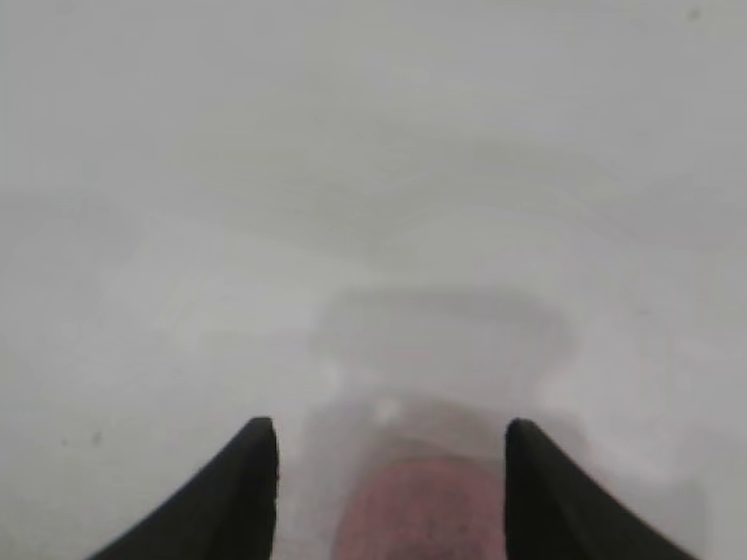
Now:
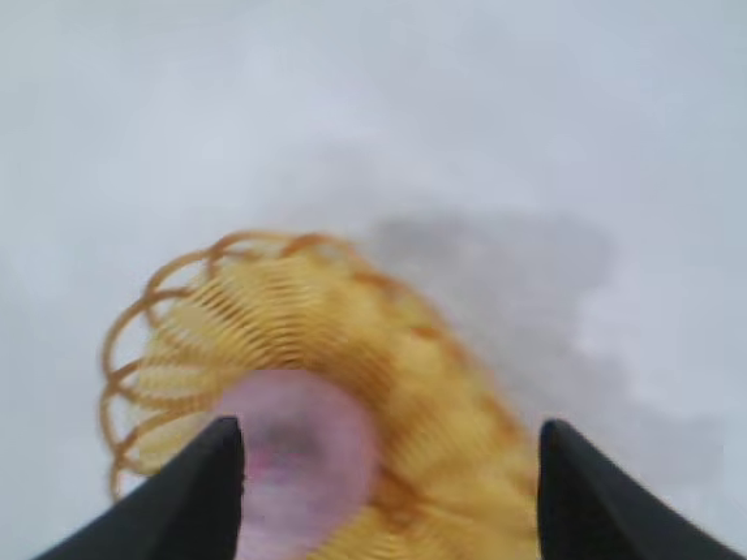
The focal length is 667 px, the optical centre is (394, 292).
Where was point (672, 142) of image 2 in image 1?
[625, 239]
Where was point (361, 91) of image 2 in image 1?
[260, 209]
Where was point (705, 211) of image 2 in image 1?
[675, 317]
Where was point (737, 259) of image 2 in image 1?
[719, 371]
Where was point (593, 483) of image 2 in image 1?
on the gripper
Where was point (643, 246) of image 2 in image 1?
[609, 364]
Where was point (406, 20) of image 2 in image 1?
[305, 123]
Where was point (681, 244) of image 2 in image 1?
[652, 358]
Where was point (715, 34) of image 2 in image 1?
[657, 113]
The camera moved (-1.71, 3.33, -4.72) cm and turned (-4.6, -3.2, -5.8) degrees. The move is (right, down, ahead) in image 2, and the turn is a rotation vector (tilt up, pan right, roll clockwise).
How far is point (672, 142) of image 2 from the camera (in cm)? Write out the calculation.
Match in image 1: (625, 239)
Lens distortion: small
Corrected for the turn = (625, 239) rotated by (4.6, 3.2, 5.8) degrees = (677, 209)
Shift in y = 209 - 142 = 67 px
Pixels from centre = 209 - 292 = -83 px
Depth = (focal length × move down - pixels from centre × move ahead) / shift = (667 × 3.33 - (-83) × (-4.72)) / 67 = (2221.11 - 391.76) / 67 = 1829.35 / 67 = 27.3 cm
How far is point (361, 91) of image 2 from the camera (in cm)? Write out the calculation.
Match in image 1: (260, 209)
Lens distortion: small
Corrected for the turn = (260, 209) rotated by (4.6, 3.2, 5.8) degrees = (309, 144)
Shift in y = 144 - 91 = 53 px
Pixels from centre = 144 - 292 = -148 px
Depth = (focal length × move down - pixels from centre × move ahead) / shift = (667 × 3.33 - (-148) × (-4.72)) / 53 = (2221.11 - 698.56) / 53 = 1522.55 / 53 = 28.7 cm
